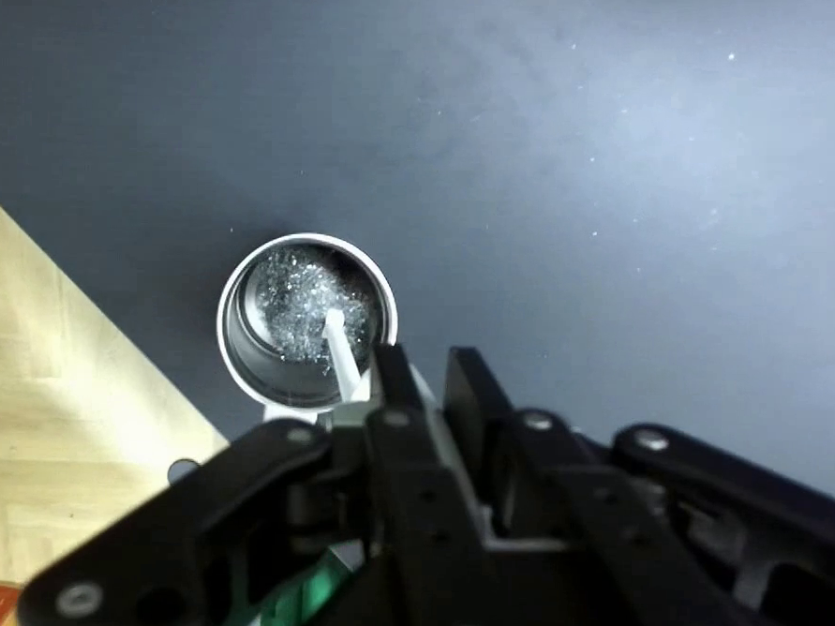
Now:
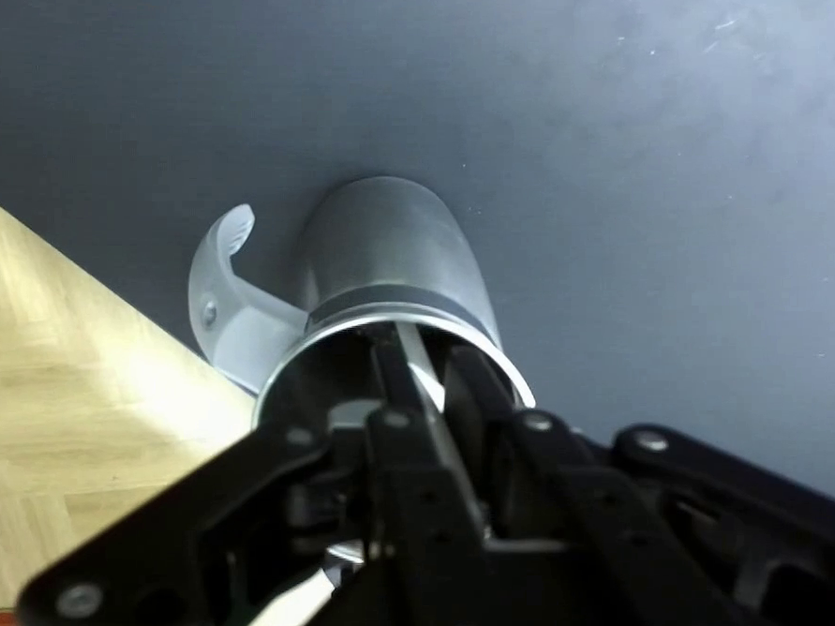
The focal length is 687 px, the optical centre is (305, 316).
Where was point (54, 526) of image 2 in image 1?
out of view
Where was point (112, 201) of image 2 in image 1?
[32, 154]
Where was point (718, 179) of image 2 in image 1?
[481, 211]
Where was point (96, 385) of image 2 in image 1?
[10, 355]
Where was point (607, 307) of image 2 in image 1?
[398, 297]
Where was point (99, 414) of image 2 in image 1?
[8, 383]
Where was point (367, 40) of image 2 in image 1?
[242, 66]
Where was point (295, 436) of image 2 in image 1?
on the gripper
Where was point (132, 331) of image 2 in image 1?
[53, 309]
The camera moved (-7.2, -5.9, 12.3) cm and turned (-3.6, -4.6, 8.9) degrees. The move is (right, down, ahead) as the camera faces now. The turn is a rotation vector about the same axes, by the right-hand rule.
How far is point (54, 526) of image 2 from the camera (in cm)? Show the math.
Same point in image 1: out of view, so can't triangulate
Depth by eye ≈ 142.8 cm
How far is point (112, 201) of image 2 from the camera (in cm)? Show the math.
Same point in image 1: (32, 154)
Lens distortion: small
Without the rotation = (32, 154) rotated by (3.6, 4.6, -8.9) degrees = (66, 153)
Disparity in y = 153 − 201 = -48 px
Pixels from centre = 153 − 316 = -163 px
Depth = (focal length × move down − pixels from centre × move ahead) ÷ disparity = (687 × (-5.9) − (-163) × 12.3) ÷ (-48) = (-4053.3 − (-2004.9)) ÷ (-48) = -2048.4 ÷ (-48) = 42.7 cm
